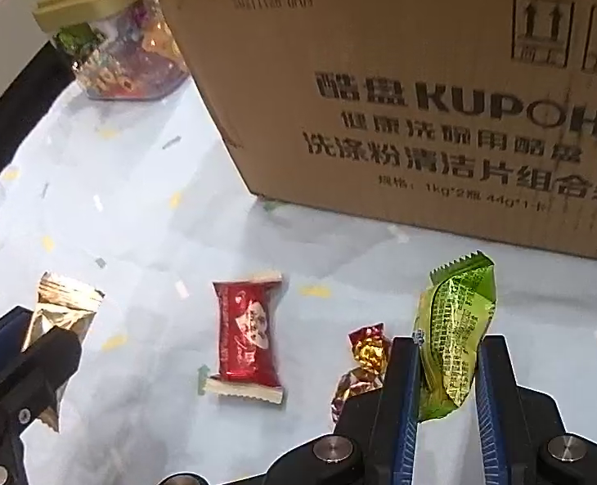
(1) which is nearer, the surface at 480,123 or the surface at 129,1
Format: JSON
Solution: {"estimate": "surface at 480,123"}
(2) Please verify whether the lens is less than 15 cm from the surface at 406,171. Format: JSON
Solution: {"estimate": false}
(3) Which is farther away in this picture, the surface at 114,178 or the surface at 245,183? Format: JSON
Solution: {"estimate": "surface at 114,178"}
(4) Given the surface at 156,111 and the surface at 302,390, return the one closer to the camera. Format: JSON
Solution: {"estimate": "surface at 302,390"}
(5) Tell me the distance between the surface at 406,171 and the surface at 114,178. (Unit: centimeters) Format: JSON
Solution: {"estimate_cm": 21.8}
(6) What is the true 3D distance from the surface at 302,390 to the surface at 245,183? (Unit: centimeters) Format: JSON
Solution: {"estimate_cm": 11.4}
